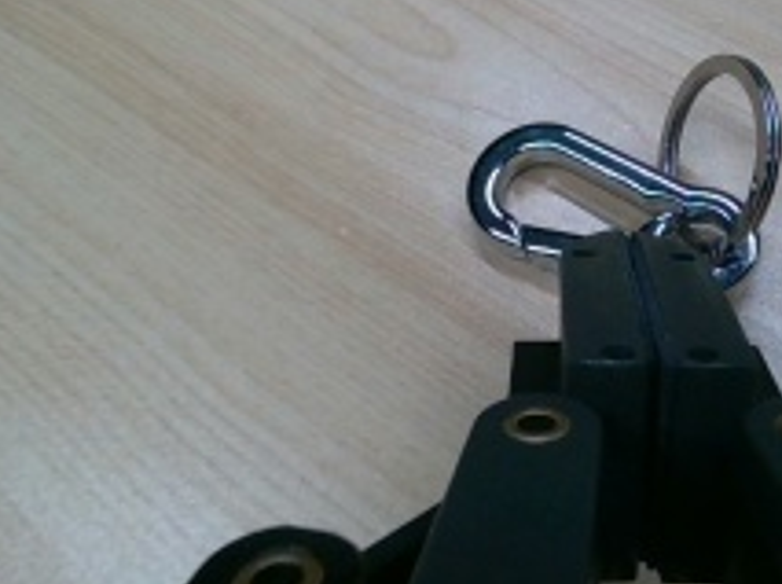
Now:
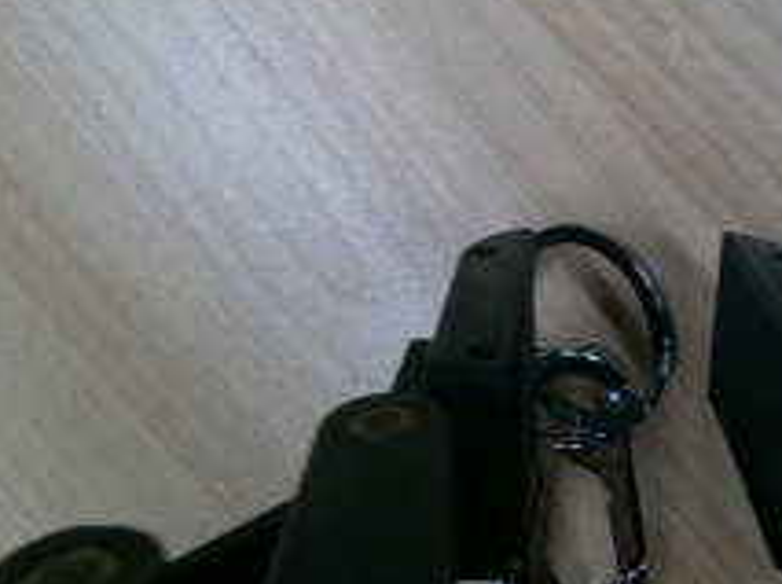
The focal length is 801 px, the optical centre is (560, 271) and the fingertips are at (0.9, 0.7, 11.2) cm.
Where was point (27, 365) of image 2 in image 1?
[155, 187]
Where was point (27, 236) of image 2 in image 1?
[165, 93]
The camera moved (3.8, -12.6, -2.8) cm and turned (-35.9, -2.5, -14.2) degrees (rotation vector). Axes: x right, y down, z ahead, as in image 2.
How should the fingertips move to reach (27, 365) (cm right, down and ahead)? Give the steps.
Same point in image 1: (155, 187)
Lens distortion: small
With the camera's turn undone = (155, 187) rotated by (35.9, 2.5, 14.2) degrees = (174, -583)
Parallax in y = -583 - 365 = -948 px
Pixels from centre = -583 - 271 = -854 px
Depth = (focal length * move down - pixels from centre * move ahead) / parallax = (801 * (-12.6) - (-854) * (-2.8)) / (-948) = (-10092.6 - 2391.2) / (-948) = -12483.8 / (-948) = 13.2 cm
Right of the camera = (x - centre x) * depth / focal length = (27 - 560) * 13.2 / 801 = -8.8 cm
Down from the camera = (y - centre y) * depth / focal length = (365 - 271) * 13.2 / 801 = 1.5 cm
Offset = (right, down, depth) - fingertips = (-8.8, 1.5, 13.2) - (0.9, 0.7, 11.2) = (-9.7, 0.8, 2.0) cm
Would closing now pinch that exact spot? no
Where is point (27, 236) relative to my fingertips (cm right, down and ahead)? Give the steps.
Same point in image 1: (165, 93)
Lens distortion: small
With the camera's turn undone = (165, 93) rotated by (35.9, 2.5, 14.2) degrees = (180, -778)
Parallax in y = -778 - 236 = -1014 px
Pixels from centre = -778 - 271 = -1049 px
Depth = (focal length * move down - pixels from centre * move ahead) / parallax = (801 * (-12.6) - (-1049) * (-2.8)) / (-1014) = (-10092.6 - 2937.2) / (-1014) = -13029.8 / (-1014) = 12.8 cm
Right of the camera = (x - centre x) * depth / focal length = (27 - 560) * 12.8 / 801 = -8.5 cm
Down from the camera = (y - centre y) * depth / focal length = (236 - 271) * 12.8 / 801 = -0.6 cm
Offset = (right, down, depth) - fingertips = (-8.5, -0.6, 12.8) - (0.9, 0.7, 11.2) = (-9.4, -1.3, 1.6) cm
Would closing now pinch that exact spot? no
